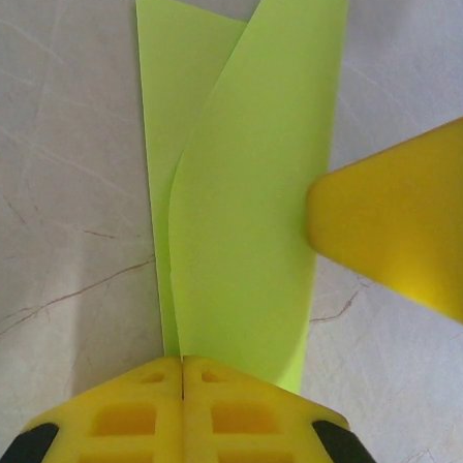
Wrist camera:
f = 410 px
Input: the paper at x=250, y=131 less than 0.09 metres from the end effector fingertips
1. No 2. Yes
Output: 2. Yes
